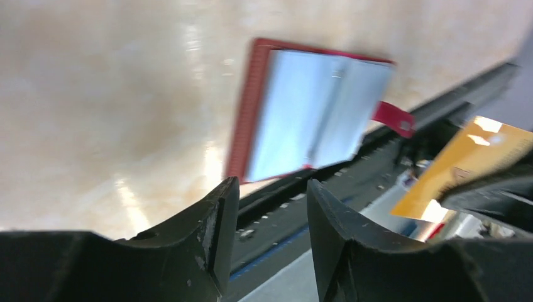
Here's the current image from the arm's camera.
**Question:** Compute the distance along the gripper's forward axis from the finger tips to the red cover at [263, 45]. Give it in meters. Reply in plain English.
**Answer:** Depth-wise, along the approach, the red cover at [263, 45] lies in front of the fingers by 0.066 meters.

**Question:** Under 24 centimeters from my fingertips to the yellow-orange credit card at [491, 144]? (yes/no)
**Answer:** yes

